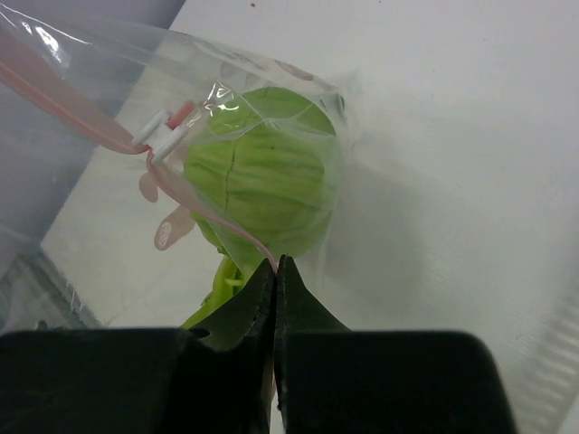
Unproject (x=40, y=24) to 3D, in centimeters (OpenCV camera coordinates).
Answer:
(-37.1, -28.8, 52.2)

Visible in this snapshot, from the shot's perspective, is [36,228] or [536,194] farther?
[36,228]

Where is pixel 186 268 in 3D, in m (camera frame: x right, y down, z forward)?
(-0.130, 0.061, 0.444)

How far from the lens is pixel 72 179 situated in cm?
61.6

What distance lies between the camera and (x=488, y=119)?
0.344 m

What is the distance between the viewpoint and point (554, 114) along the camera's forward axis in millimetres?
322

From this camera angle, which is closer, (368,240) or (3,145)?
(368,240)

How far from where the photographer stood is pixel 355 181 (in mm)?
383

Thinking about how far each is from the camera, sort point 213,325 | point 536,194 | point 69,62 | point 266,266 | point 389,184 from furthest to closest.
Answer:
point 69,62 > point 389,184 > point 536,194 > point 266,266 > point 213,325

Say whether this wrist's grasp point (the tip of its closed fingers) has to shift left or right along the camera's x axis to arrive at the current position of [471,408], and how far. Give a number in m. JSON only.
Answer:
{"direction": "right", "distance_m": 0.020}

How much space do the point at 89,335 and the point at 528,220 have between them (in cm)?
35.6

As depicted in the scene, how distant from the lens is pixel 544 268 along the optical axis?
29.5 cm

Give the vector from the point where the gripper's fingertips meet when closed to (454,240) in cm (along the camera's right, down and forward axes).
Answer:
(15.6, 0.0, 18.0)

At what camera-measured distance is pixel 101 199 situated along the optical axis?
1.807 feet

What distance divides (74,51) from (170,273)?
1.314ft

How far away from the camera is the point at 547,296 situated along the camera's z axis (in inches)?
11.41

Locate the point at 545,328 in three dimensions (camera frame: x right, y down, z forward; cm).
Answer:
(20.5, 8.8, 28.4)

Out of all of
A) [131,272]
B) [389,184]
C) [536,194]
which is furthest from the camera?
[131,272]

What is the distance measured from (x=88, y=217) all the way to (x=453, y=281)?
52.4cm

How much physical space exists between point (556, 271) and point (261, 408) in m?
0.318

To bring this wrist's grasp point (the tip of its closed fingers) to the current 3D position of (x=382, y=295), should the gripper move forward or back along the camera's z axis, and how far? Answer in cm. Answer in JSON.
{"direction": "forward", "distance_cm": 19.3}

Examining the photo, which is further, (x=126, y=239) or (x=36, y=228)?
(x=36, y=228)

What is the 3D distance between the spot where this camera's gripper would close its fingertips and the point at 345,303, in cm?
22.3

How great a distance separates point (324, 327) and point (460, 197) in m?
0.304

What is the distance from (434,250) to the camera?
13.15 inches

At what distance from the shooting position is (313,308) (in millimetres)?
91

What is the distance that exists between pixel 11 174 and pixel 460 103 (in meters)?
0.681
